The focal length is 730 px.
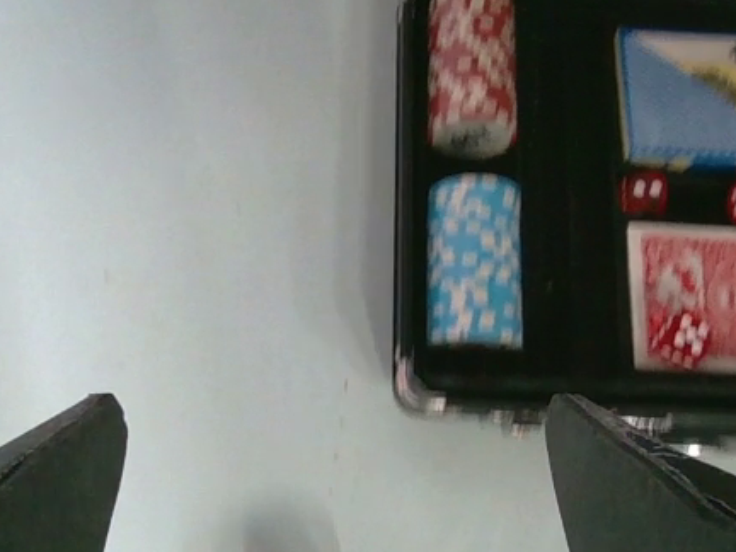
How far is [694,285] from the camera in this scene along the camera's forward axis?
1.074ft

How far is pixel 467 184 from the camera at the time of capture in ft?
1.014

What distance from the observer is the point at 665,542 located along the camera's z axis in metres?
0.094

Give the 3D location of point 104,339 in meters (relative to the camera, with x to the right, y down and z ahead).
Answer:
(-0.119, 0.029, 0.326)

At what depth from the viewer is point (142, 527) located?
1.004 feet

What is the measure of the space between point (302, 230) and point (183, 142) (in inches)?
2.85

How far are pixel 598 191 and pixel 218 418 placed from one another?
0.201 m

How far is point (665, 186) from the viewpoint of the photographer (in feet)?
1.109

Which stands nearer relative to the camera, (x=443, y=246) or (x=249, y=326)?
(x=443, y=246)

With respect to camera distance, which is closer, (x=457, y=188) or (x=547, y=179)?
(x=457, y=188)

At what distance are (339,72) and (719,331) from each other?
0.215m

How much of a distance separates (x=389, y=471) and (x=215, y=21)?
0.236 m

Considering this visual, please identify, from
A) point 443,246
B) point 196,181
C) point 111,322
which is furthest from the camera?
point 196,181

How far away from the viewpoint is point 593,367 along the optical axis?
30.9 centimetres

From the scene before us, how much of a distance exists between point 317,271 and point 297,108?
0.084 metres

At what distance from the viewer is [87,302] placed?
12.98 inches

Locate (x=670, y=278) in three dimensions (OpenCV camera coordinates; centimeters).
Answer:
(13.3, 0.2, 32.7)

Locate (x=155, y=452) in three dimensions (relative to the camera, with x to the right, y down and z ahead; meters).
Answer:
(-0.094, 0.078, 0.315)

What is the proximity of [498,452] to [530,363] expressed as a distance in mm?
51

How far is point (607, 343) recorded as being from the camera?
1.045ft

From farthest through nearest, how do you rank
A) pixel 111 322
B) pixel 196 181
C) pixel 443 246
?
pixel 196 181 > pixel 111 322 > pixel 443 246

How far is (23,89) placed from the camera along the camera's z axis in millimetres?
354
